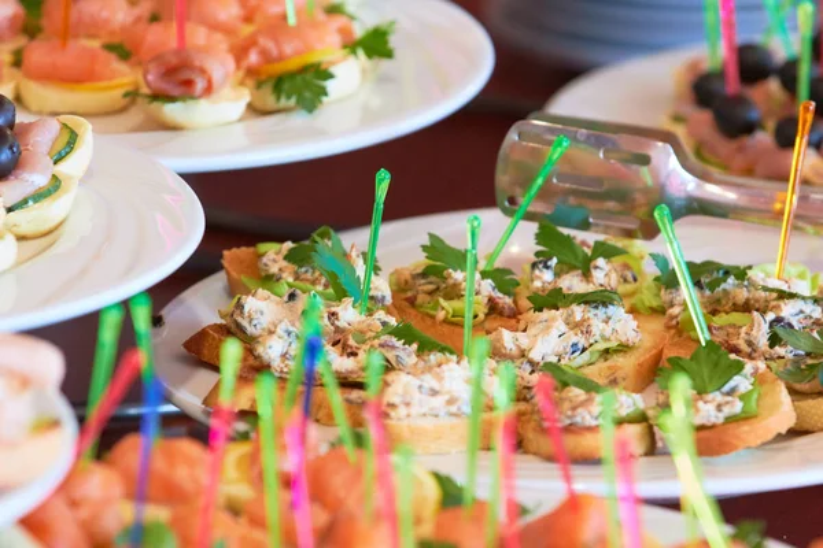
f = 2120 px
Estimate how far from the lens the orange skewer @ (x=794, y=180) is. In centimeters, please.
90.3 centimeters

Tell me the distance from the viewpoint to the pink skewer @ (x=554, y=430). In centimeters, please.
66.1 centimeters

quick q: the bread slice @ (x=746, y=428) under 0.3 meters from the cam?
no

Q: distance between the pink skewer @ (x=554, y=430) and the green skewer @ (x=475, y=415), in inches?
1.0 inches

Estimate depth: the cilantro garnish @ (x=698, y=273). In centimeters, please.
91.5 centimeters

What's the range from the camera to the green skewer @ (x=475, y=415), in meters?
0.667 meters

